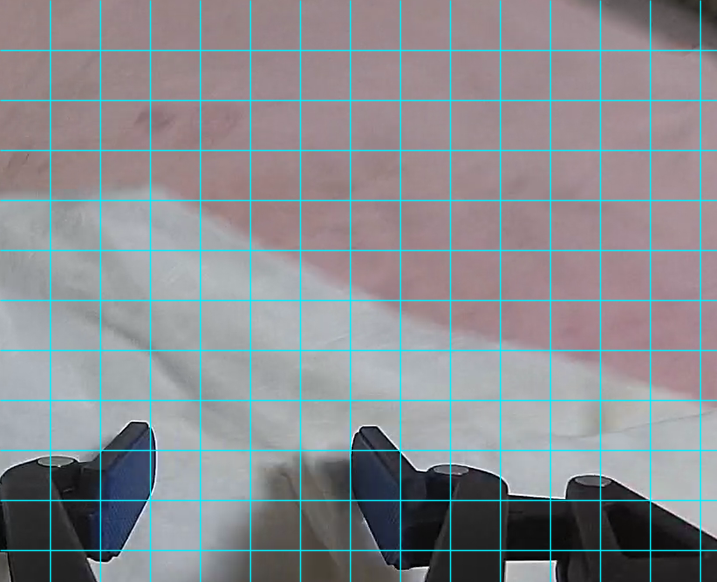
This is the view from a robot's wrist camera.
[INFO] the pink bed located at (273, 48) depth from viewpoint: 0.332 m
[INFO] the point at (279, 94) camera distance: 0.300 m
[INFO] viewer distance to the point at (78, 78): 0.256 m
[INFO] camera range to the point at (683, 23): 1.374 m
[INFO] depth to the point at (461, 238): 0.278 m
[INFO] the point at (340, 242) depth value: 0.246 m
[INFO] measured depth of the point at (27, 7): 0.282 m
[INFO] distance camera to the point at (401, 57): 0.380 m
